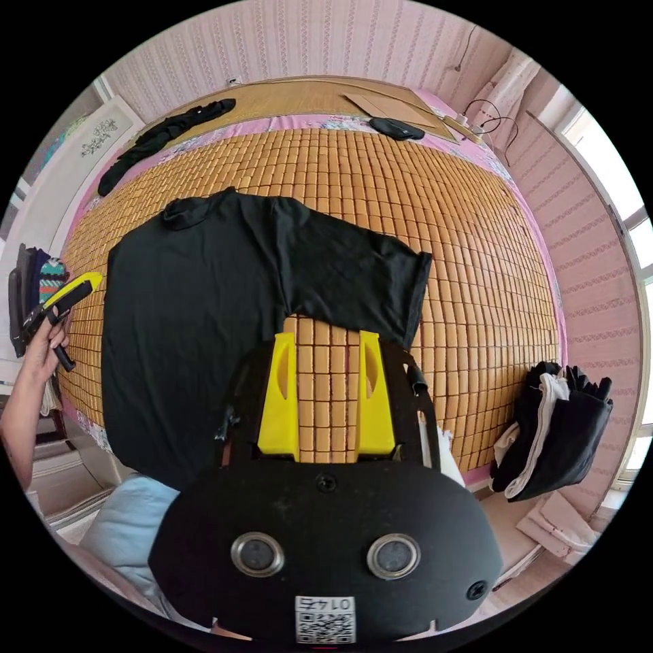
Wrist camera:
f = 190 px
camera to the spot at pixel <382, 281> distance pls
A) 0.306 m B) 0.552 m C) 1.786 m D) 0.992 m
A)
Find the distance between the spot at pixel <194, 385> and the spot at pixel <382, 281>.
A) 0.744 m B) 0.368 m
B)
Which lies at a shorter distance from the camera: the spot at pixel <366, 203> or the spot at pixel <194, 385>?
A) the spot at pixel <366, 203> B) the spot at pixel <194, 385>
B)
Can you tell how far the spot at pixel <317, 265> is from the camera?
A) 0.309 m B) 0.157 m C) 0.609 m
A)
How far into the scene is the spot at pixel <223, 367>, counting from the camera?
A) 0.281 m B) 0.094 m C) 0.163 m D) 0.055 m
A)
